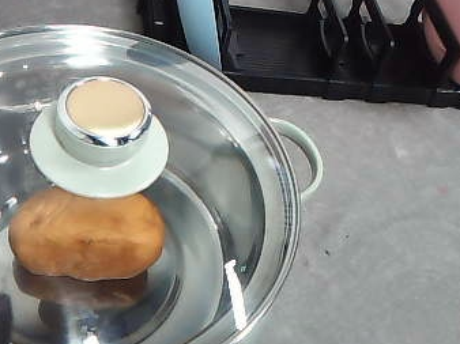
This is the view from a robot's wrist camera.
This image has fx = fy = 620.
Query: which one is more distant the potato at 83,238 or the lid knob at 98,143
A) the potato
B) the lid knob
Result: A)
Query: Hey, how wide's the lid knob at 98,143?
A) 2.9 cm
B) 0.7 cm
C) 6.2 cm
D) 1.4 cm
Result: C)
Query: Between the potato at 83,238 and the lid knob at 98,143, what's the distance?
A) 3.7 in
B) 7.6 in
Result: A)
